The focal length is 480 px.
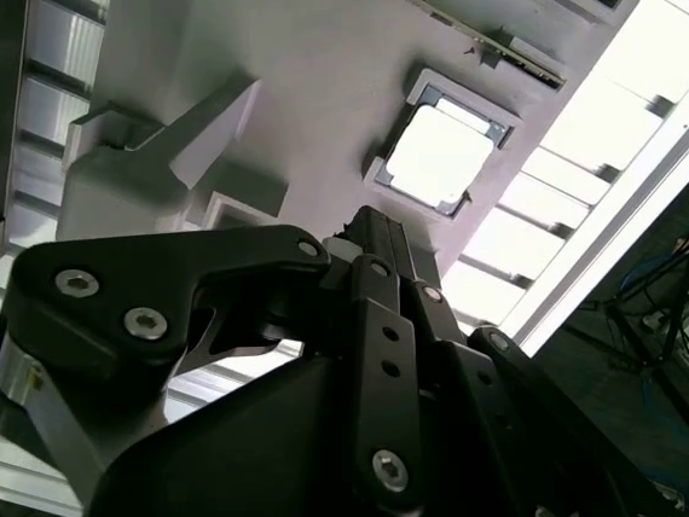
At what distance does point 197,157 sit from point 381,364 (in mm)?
117

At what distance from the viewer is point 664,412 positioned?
4.985 ft

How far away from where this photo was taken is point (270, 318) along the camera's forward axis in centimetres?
11.0

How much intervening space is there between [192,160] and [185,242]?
0.076 metres

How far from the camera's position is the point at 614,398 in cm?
148.5

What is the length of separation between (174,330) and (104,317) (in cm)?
1.1

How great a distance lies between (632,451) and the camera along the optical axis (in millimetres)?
1613

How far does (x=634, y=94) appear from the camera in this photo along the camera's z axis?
0.242 m

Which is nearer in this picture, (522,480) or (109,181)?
(522,480)

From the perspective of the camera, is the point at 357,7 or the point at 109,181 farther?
the point at 357,7

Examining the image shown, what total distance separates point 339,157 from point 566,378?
1.425 meters

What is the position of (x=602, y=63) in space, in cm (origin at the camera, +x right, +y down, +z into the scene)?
(12.6, -9.5, 23.4)

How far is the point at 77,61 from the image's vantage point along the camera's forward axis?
241mm

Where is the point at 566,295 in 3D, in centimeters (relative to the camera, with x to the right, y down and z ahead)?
(14.1, 2.4, 30.5)

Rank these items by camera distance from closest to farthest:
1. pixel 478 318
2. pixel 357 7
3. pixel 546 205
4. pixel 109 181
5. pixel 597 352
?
pixel 109 181, pixel 357 7, pixel 546 205, pixel 478 318, pixel 597 352

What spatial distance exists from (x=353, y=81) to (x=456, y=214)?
0.284 ft

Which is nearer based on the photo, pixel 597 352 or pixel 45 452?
pixel 45 452

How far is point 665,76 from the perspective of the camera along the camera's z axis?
0.777ft

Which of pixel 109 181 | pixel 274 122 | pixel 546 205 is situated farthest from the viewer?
pixel 546 205

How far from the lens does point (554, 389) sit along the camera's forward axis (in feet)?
0.370

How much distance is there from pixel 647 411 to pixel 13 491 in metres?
1.696

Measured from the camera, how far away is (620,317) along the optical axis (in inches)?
45.41

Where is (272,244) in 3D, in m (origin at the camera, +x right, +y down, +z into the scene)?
(-0.017, -0.003, 0.112)
